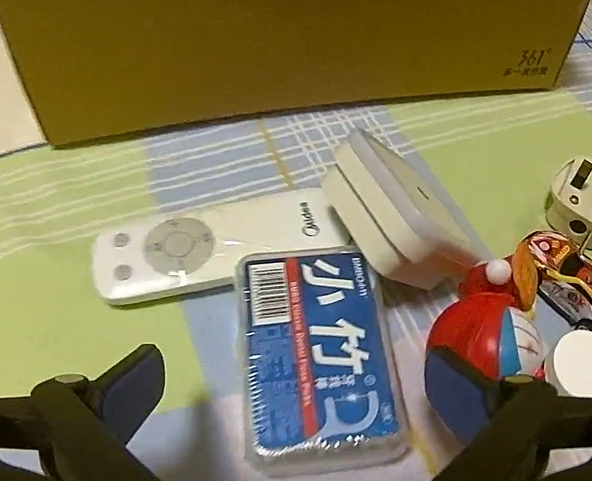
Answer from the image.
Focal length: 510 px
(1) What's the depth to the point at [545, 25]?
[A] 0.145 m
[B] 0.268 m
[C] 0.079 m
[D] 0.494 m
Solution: [B]
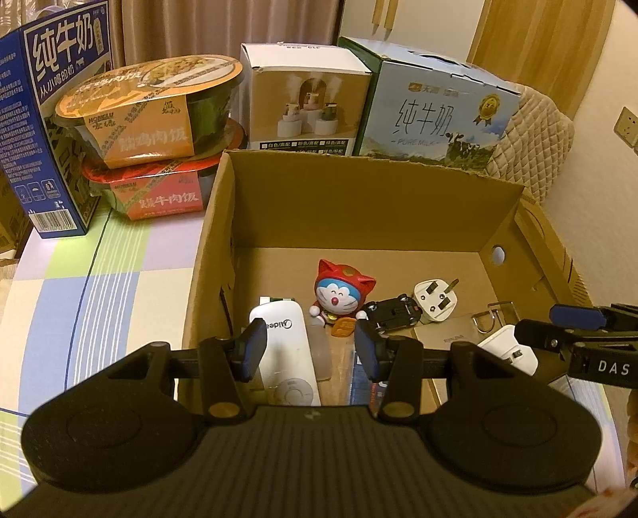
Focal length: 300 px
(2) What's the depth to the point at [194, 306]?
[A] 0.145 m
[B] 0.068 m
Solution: [A]
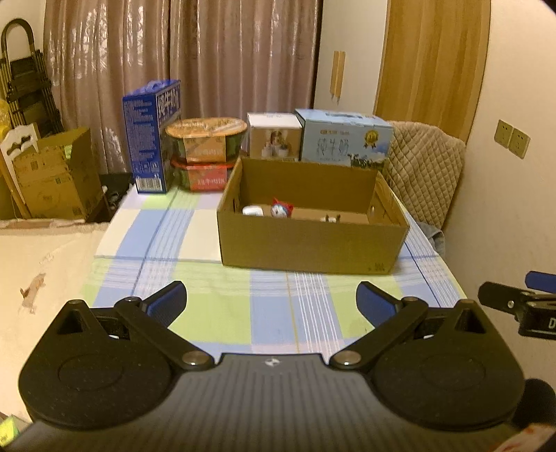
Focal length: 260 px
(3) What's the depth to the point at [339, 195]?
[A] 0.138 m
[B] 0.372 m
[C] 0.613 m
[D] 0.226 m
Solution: [C]
